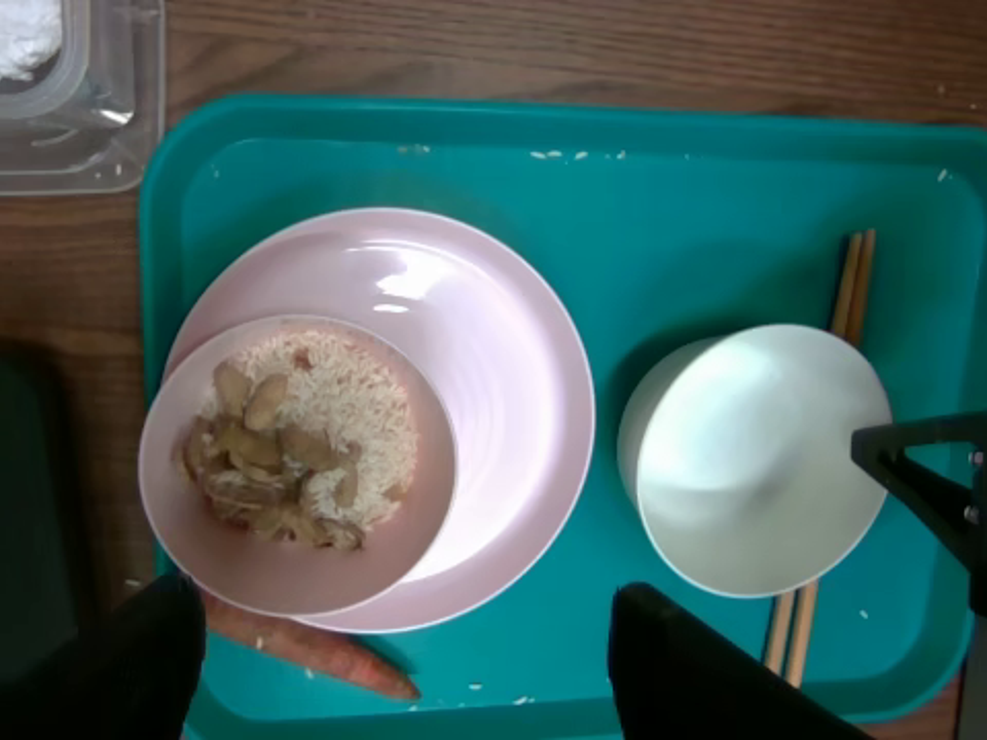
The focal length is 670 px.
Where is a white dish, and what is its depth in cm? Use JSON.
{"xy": [757, 500], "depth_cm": 32.3}
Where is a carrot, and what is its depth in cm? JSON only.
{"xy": [299, 644], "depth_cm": 29.3}
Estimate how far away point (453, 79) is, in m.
0.287
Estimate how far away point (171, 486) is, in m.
0.261
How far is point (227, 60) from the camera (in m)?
0.274
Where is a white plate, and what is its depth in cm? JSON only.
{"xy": [395, 270], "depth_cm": 28.8}
